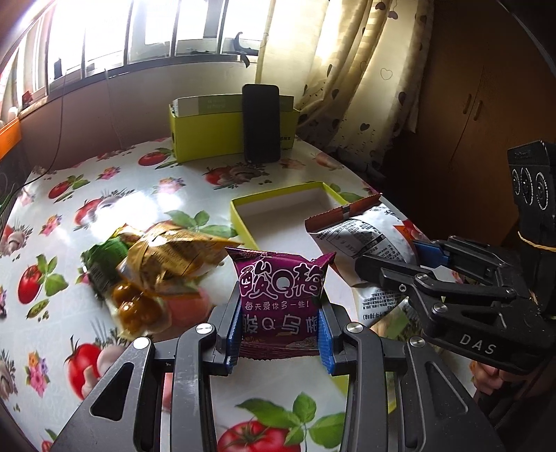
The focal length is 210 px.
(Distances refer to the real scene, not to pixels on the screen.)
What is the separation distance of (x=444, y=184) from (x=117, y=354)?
1094 millimetres

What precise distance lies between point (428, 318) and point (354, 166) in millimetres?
768

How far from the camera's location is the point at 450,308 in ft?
0.22

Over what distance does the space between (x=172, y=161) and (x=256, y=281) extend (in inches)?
15.17

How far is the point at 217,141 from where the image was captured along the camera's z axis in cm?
38.5

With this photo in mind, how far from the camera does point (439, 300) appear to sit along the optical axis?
0.08m

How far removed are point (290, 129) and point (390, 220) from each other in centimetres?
38.6

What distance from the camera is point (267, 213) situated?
11.60 inches

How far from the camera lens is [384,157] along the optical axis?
35.76 inches

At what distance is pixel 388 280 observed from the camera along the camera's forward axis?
112mm

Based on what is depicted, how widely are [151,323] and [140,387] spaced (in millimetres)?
144

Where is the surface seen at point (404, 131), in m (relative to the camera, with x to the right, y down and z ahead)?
(0.601, -0.478, 0.785)

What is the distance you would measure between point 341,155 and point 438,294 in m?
0.76

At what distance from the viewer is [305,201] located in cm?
32.4

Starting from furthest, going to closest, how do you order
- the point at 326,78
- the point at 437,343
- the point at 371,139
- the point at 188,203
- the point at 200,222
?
the point at 371,139
the point at 326,78
the point at 188,203
the point at 200,222
the point at 437,343

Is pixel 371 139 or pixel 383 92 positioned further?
pixel 371 139

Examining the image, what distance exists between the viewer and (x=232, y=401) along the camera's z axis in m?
0.13

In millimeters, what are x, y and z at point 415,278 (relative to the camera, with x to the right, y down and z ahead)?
(76, 25, 98)

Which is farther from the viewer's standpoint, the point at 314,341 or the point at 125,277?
the point at 125,277

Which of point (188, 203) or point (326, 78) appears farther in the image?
point (326, 78)

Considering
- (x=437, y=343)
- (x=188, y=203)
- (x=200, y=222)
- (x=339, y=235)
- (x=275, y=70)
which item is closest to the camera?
(x=437, y=343)

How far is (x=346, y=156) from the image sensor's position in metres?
0.75

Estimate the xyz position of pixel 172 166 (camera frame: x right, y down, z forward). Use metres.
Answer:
(-0.201, -0.131, 0.366)
